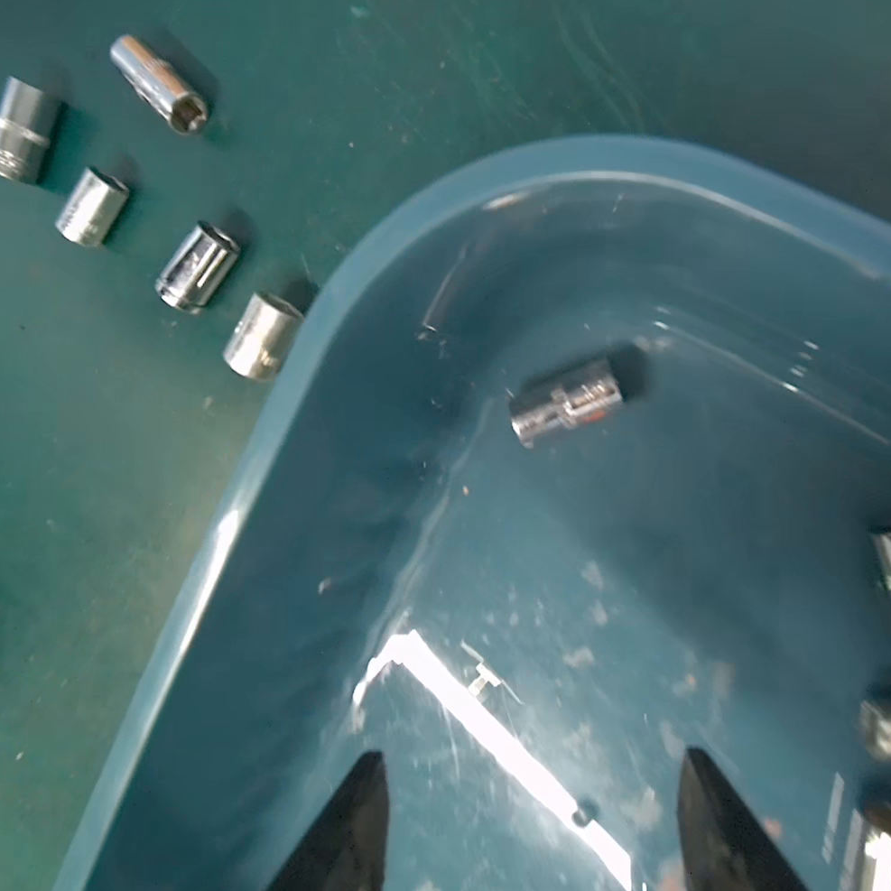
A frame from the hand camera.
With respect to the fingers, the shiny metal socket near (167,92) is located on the left.
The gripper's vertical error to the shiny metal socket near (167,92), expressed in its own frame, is 98 mm up.
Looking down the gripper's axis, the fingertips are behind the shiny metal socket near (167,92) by 121 mm.
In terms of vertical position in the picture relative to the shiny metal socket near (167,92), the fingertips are further down.
